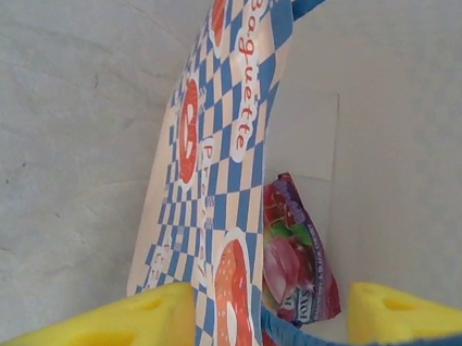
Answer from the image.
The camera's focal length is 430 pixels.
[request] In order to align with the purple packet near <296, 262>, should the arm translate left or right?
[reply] right
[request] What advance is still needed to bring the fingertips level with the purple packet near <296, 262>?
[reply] about 194mm
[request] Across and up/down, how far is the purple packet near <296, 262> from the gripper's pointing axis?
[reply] right 22mm / down 160mm
